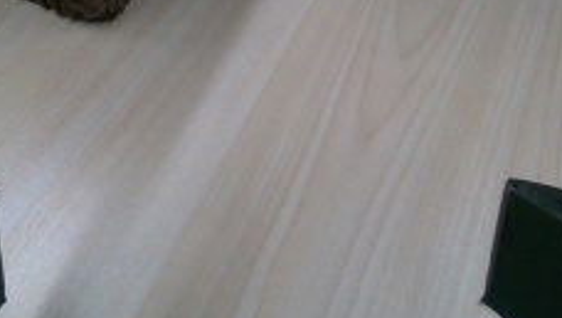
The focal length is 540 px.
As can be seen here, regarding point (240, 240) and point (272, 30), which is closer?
point (240, 240)

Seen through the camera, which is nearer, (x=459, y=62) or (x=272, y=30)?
(x=272, y=30)

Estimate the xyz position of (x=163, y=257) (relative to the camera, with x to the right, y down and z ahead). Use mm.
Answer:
(-32, 27, 142)

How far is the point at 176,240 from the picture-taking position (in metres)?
0.145

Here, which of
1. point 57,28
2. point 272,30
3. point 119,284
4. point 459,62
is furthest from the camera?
point 459,62

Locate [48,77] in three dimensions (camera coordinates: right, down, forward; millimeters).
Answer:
(-70, -25, 153)

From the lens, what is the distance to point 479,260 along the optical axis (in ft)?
0.575

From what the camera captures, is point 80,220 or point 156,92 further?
point 156,92

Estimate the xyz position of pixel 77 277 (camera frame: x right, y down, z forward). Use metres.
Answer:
(-0.052, 0.031, 0.131)

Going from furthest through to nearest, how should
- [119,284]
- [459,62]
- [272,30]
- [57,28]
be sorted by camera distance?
[459,62] → [272,30] → [57,28] → [119,284]

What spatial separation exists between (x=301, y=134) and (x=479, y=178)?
6.2cm

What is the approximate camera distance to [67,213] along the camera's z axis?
0.137 m

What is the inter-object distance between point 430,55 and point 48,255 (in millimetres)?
152

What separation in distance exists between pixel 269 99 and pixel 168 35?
0.040 meters

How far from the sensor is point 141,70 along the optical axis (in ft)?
0.542

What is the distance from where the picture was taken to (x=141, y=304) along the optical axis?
0.134 meters

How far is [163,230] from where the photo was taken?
0.145 metres

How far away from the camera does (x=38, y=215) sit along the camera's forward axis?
0.134 meters

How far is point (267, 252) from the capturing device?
0.152m

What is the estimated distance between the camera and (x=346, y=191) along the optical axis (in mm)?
170

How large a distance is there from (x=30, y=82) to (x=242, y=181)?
0.070 metres

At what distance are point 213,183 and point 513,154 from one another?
4.27 inches

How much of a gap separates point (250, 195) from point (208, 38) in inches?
2.27
